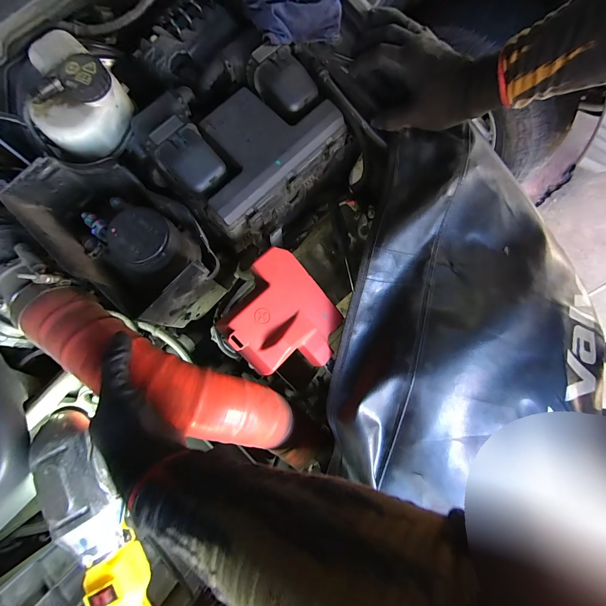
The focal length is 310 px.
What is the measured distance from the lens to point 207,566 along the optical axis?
185 mm

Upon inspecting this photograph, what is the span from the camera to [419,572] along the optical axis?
0.142m

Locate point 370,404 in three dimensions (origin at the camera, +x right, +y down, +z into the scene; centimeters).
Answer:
(7.9, 12.0, 36.5)

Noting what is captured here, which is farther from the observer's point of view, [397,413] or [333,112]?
[333,112]

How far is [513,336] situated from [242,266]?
370mm

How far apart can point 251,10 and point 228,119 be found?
136mm

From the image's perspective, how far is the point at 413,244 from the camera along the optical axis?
392 mm

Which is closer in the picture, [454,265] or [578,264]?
[454,265]

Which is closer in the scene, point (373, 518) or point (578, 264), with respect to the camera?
point (373, 518)

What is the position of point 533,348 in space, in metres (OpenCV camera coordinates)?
(0.283, 0.056, 0.379)

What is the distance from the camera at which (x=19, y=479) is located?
1.107ft

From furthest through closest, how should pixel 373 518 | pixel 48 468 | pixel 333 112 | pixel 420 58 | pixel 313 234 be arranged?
pixel 313 234, pixel 333 112, pixel 420 58, pixel 48 468, pixel 373 518

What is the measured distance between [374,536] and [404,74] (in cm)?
44.4

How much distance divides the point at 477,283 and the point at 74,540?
1.697 feet

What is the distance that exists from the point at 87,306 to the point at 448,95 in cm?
48.6

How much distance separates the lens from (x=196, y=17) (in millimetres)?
431

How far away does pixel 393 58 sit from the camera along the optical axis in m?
0.353

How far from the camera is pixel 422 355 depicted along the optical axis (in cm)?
36.2

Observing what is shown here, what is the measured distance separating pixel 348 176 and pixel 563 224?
1.615 meters

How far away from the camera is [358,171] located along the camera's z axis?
503 millimetres

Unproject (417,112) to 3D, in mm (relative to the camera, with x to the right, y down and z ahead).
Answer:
(138, -230, 372)

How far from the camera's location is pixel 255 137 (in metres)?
0.390

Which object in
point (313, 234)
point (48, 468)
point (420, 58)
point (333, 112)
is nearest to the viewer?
point (48, 468)
